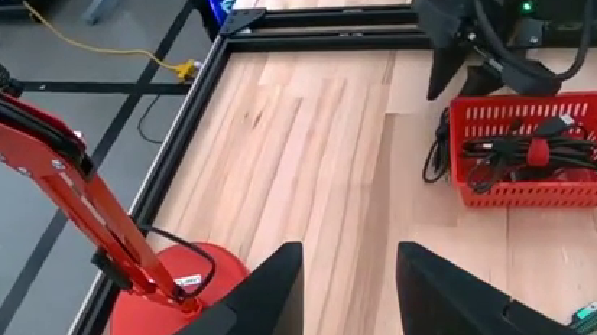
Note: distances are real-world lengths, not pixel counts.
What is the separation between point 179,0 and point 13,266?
1.590m

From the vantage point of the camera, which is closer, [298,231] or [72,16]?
[298,231]

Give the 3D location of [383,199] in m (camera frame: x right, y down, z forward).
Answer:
(0.092, 0.035, 0.503)

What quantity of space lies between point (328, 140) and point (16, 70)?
251.1 cm

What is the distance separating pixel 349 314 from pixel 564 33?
1.410ft

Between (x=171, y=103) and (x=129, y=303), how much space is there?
5.545 feet

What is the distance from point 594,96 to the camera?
1.485 feet

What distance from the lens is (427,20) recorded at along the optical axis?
45.1 centimetres

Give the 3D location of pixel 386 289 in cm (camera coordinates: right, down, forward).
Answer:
(8.4, 11.7, 44.0)

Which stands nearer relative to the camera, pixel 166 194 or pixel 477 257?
pixel 477 257

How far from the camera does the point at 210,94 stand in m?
0.674

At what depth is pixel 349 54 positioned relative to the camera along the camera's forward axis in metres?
0.662

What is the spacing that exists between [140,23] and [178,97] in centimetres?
71.1

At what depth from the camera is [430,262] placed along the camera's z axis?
3.63 inches

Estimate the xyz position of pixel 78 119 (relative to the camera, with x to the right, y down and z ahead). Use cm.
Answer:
(-98.5, -21.6, 212.8)

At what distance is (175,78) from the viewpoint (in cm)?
215.5

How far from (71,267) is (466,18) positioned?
1.597m

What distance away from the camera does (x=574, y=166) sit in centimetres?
42.5

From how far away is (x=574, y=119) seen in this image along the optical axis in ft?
1.546

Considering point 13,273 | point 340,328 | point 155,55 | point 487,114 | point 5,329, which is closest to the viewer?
point 340,328

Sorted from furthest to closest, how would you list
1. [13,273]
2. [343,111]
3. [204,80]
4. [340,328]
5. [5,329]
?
[13,273], [5,329], [204,80], [343,111], [340,328]

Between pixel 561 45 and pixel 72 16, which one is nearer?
pixel 561 45

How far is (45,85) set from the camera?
7.720 feet
